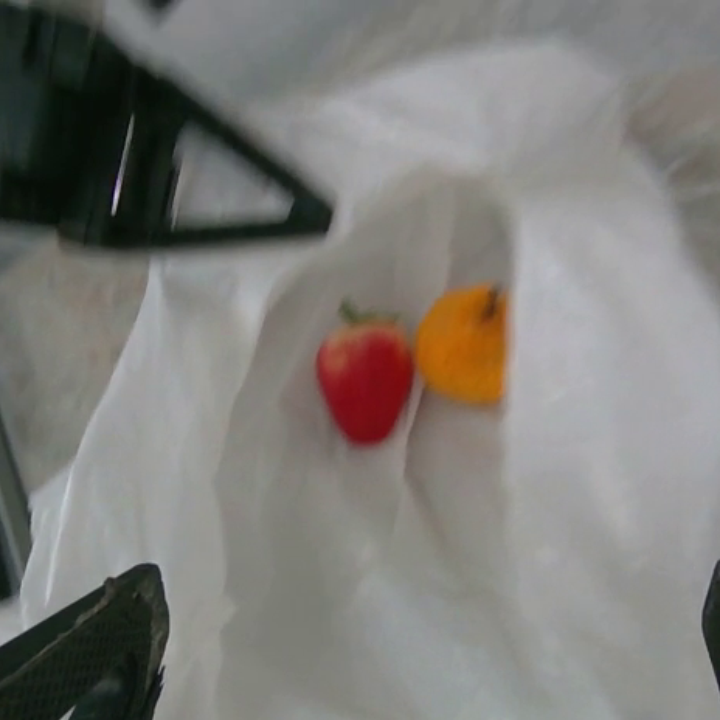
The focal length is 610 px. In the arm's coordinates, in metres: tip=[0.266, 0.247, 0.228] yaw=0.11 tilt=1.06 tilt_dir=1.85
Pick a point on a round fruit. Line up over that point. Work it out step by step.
Round fruit: pixel (461, 345)
Where the gripper would land: (578, 706)
Gap right in the image ≈ -0.032 m
Gap up in the image ≈ 0.162 m
Image right, in the arm's axes = (cos(yaw), sin(yaw)) = (cos(0.11), sin(0.11)) = (0.994, 0.110)
Image up, in the arm's axes = (-sin(yaw), cos(yaw)) = (-0.110, 0.994)
Move = gap right * image right + gap up * image up = -0.032 * (0.994, 0.110) + 0.162 * (-0.110, 0.994) = (-0.050, 0.158) m
Target = tip + move = (0.266, 0.247) + (-0.050, 0.158) = (0.216, 0.405) m
Distance to move = sqrt((-0.050)^2 + 0.158^2) = 0.166 m
Lined up before moving (within 0.02 m)? 0.166 >= 0.02, so no
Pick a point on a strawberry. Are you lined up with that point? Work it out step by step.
Strawberry: pixel (365, 380)
Where the gripper would land: (578, 706)
Gap right in the image ≈ -0.094 m
Gap up in the image ≈ 0.163 m
Image right, in the arm's axes = (cos(yaw), sin(yaw)) = (cos(0.11), sin(0.11)) = (0.994, 0.110)
Image up, in the arm's axes = (-sin(yaw), cos(yaw)) = (-0.110, 0.994)
Move = gap right * image right + gap up * image up = -0.094 * (0.994, 0.110) + 0.163 * (-0.110, 0.994) = (-0.111, 0.152) m
Target = tip + move = (0.266, 0.247) + (-0.111, 0.152) = (0.155, 0.399) m
Distance to move = sqrt((-0.111)^2 + 0.152^2) = 0.188 m
Lined up (within 0.02 m)? 0.188 >= 0.02, so no
